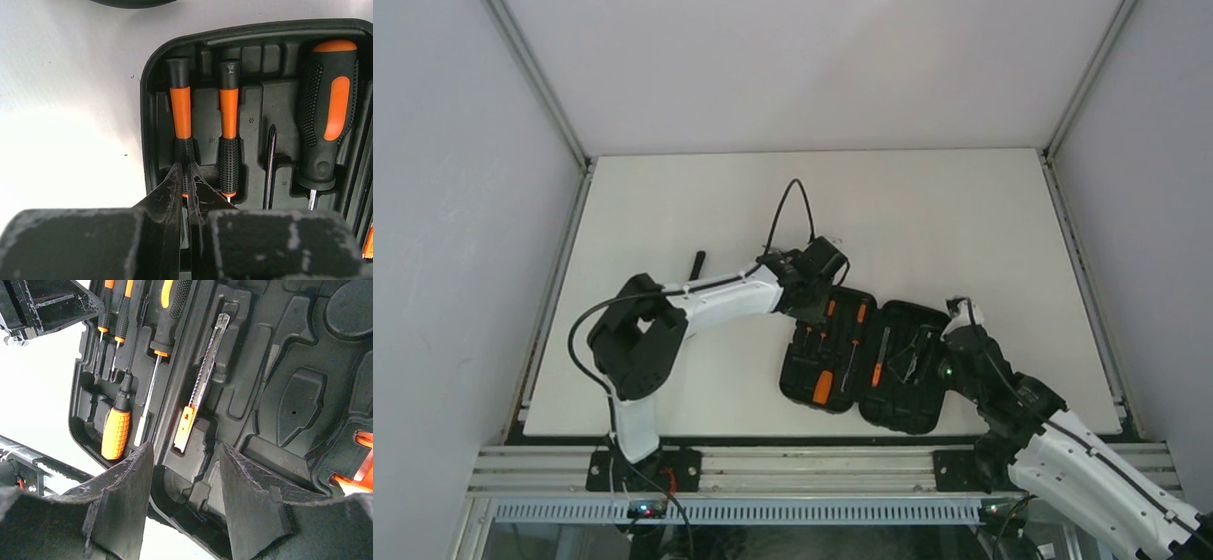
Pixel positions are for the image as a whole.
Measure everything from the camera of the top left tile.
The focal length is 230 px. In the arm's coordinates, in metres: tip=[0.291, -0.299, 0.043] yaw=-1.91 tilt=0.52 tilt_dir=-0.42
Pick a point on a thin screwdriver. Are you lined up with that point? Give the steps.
Thin screwdriver: pixel (182, 108)
Where the gripper would land: (183, 151)
Error right in the picture: about -0.001 m
Error up in the picture: about 0.040 m
Picture right, in the arm's axes = (cos(yaw), sin(yaw)) = (cos(-1.91), sin(-1.91)) = (-0.333, -0.943)
Picture up, in the arm's axes = (-sin(yaw), cos(yaw)) = (0.943, -0.333)
Move = error right * picture right + error up * picture up = -0.001 * (-0.333, -0.943) + 0.040 * (0.943, -0.333) = (0.038, -0.012) m
New position = tip + move = (0.291, -0.299) + (0.038, -0.012) = (0.329, -0.311) m
Length of the move = sqrt(0.038^2 + (-0.012)^2) = 0.040 m
Lined up (within 0.02 m)? 0.040 >= 0.02, so no
